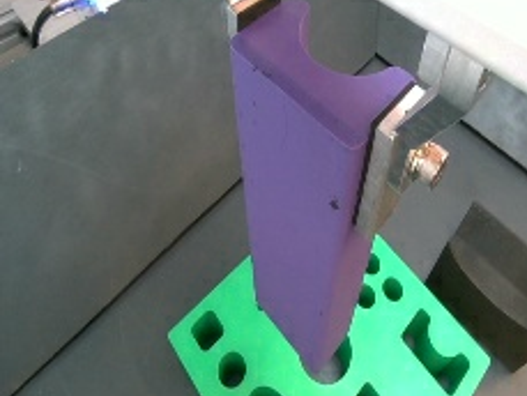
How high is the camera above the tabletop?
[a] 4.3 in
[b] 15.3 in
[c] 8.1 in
b
